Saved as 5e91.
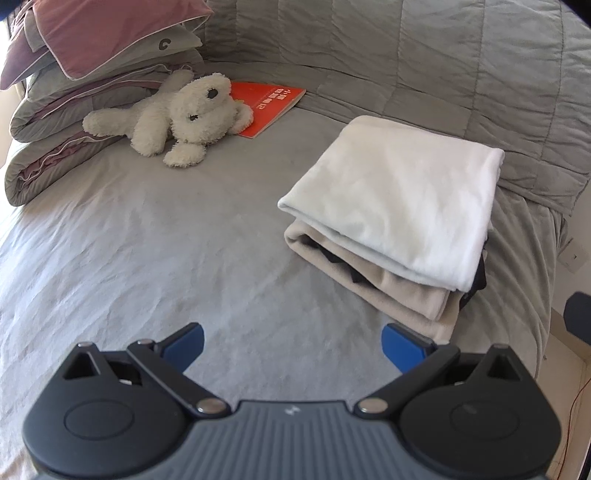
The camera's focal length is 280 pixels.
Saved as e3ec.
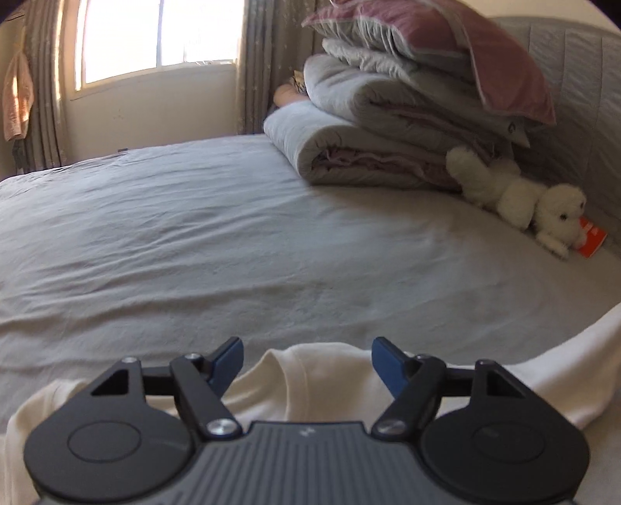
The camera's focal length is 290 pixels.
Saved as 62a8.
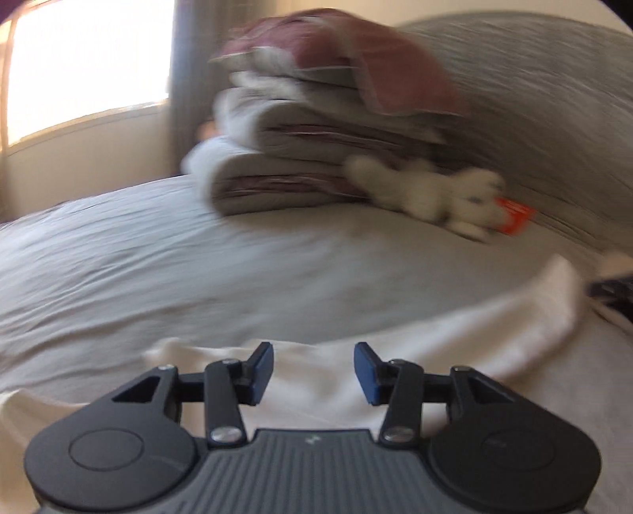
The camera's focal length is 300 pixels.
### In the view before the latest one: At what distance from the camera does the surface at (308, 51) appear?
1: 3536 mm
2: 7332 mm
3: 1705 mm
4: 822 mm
3

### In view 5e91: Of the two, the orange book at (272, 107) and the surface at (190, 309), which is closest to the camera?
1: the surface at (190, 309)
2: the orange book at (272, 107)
1

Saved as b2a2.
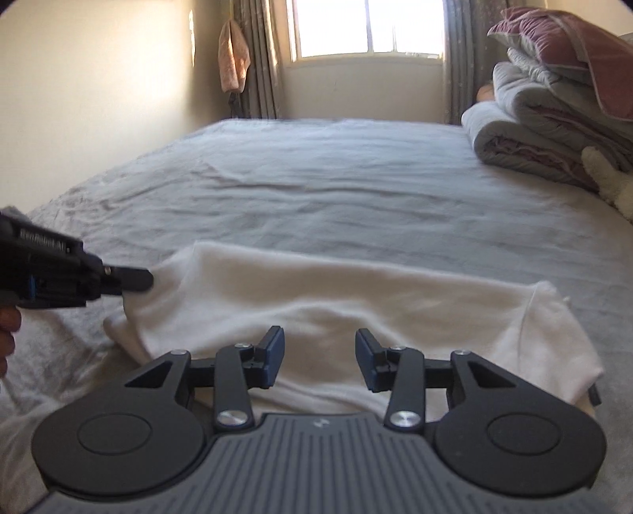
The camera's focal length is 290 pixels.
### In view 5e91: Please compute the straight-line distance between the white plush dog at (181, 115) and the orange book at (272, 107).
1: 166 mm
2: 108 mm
1

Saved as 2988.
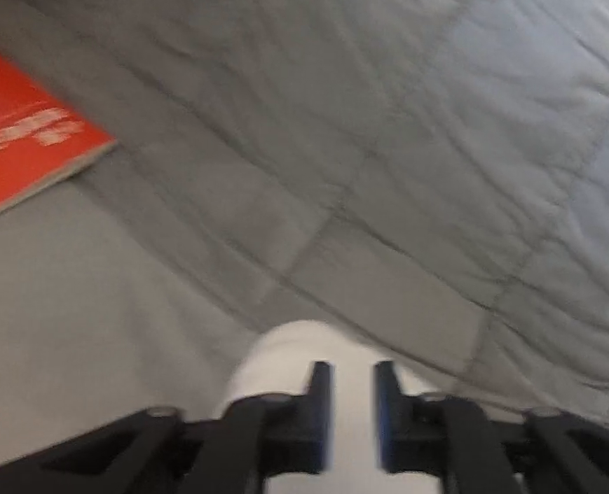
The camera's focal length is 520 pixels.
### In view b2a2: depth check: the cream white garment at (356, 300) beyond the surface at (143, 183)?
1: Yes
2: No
2

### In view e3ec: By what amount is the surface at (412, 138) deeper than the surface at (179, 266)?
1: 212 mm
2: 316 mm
1

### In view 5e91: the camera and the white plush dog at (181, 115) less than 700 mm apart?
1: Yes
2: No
1

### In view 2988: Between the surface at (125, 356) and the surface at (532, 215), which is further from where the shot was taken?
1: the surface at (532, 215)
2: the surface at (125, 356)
1

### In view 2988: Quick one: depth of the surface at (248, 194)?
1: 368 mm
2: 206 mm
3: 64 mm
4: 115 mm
1

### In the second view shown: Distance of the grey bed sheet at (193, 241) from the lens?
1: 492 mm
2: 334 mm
2

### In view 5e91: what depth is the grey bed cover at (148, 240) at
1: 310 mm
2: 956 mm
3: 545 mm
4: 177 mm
1

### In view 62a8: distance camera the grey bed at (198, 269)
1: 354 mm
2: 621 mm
1

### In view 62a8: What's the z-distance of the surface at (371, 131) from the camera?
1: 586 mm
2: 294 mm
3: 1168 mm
1

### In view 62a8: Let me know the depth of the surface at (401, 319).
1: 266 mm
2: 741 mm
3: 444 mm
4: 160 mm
1

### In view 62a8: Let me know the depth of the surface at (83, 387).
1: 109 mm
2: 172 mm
2

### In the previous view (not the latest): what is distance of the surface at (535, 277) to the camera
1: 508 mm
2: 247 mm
2

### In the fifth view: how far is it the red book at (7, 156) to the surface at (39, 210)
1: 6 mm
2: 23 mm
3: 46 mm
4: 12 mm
3

